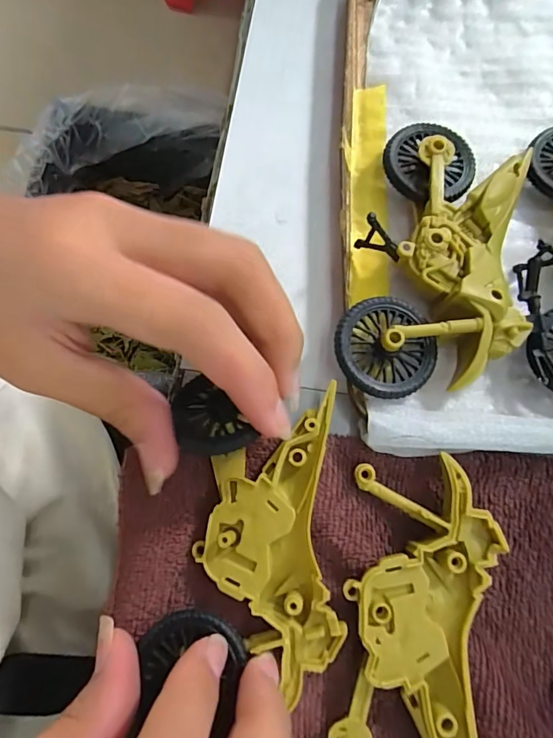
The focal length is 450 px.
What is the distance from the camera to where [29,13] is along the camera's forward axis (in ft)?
4.40

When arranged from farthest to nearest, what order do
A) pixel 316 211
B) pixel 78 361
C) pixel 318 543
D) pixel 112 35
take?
1. pixel 112 35
2. pixel 316 211
3. pixel 318 543
4. pixel 78 361

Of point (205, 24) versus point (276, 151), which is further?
point (205, 24)

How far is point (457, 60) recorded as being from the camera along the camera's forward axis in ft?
0.69

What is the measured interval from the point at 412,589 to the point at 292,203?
159 millimetres

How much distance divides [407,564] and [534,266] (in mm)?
119

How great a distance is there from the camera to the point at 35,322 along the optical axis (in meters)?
0.12

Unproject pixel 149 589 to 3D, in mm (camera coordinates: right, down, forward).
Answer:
(-44, 77, 155)

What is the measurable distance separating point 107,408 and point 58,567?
0.16 metres

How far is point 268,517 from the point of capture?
0.508ft

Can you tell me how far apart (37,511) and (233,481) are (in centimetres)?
15.0

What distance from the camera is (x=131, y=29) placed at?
4.379ft

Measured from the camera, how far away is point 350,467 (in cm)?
16.5

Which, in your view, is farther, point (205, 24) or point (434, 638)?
point (205, 24)

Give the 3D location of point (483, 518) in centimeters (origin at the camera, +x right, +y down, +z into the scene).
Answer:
(7.1, 5.2, 15.4)

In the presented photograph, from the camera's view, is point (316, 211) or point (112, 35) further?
point (112, 35)

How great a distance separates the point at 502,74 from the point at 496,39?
0.065 feet

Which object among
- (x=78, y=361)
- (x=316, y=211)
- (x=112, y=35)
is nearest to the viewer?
(x=78, y=361)

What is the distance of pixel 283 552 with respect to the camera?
0.16m

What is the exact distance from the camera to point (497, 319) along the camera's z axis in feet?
0.52

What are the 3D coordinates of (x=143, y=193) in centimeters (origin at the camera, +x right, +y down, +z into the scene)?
(-24.8, -32.9, 83.5)

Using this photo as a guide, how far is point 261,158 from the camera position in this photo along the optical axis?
20.5cm

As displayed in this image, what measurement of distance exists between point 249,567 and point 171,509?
3.5 centimetres
